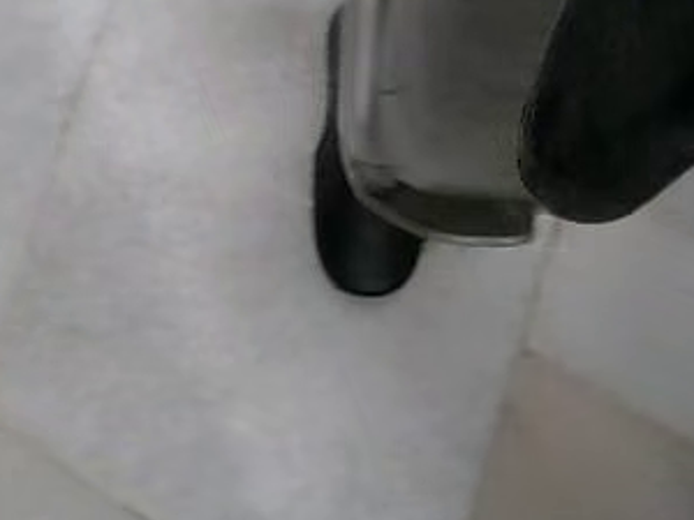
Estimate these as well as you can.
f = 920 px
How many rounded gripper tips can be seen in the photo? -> Two rounded gripper tips can be seen.
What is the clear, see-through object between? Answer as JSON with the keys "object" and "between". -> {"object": "clear see-through object", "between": "gripper fingers"}
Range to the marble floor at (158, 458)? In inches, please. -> ~21.0 inches
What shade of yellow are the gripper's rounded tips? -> The gripper's rounded tips aren't yellow; they are black.
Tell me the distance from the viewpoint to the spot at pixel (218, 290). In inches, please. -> ~21.6 inches
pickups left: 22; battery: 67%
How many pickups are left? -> 22 pickups
